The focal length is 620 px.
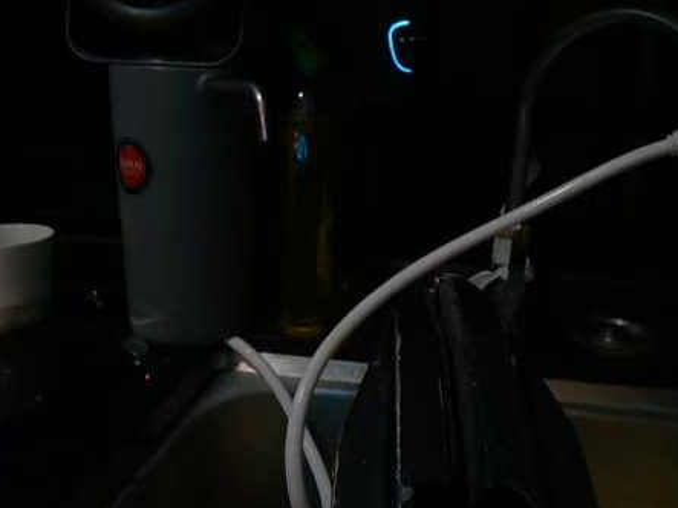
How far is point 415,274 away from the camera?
0.448m

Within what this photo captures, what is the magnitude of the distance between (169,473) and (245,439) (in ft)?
0.276

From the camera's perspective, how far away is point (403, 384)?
0.080m

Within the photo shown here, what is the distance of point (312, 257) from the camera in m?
0.574

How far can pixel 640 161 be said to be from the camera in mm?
413

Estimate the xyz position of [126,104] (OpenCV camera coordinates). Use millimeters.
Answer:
(-171, -121, 509)

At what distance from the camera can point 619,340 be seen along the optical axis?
56.3 centimetres

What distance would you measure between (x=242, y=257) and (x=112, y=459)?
0.202 metres

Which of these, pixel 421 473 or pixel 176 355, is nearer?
pixel 421 473

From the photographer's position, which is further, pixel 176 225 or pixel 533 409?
pixel 176 225

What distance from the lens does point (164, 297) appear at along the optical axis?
1.793 feet

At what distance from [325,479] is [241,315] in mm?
163

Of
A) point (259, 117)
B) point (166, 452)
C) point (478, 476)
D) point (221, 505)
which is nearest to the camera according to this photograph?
point (478, 476)

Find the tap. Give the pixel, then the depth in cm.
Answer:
(524, 135), 52.1 cm

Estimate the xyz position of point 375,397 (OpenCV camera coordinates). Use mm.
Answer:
(5, 18, 81)

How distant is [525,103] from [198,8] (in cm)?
27.7

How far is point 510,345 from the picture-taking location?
3.39 inches

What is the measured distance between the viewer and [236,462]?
0.540 metres
